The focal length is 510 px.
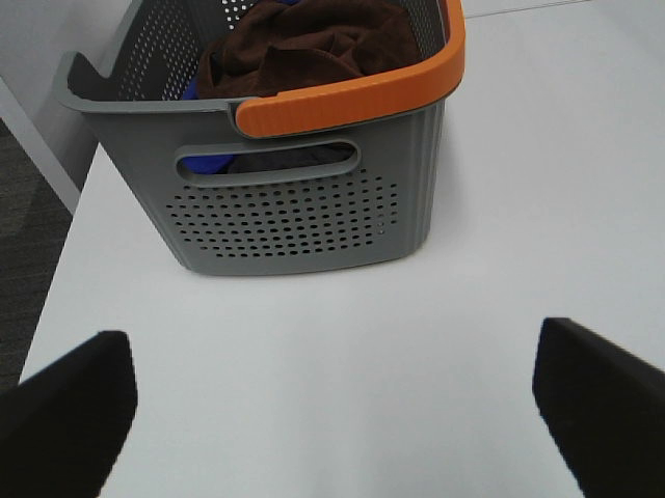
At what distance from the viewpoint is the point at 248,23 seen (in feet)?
1.792

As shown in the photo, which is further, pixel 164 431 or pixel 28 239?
pixel 28 239

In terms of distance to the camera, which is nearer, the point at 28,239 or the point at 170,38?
the point at 170,38

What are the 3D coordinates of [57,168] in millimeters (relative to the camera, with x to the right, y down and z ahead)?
(-309, -66, 586)

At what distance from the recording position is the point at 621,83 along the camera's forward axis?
0.571 m

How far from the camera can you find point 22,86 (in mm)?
526

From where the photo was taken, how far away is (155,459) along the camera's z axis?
0.358 metres

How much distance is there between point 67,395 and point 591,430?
98 millimetres

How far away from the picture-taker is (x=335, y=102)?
11.53 inches

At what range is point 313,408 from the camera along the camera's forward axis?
14.50 inches

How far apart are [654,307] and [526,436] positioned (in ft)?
0.486

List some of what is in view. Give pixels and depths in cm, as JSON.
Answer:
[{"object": "dark reddish-brown towel", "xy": [307, 43], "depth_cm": 54.0}]

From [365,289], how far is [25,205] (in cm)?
154.3

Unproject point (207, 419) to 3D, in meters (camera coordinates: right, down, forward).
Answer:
(-0.089, 0.140, 0.372)

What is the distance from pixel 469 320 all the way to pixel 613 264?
0.131 metres

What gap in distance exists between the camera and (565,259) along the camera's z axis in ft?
1.404

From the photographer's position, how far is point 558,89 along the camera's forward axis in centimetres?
57.7
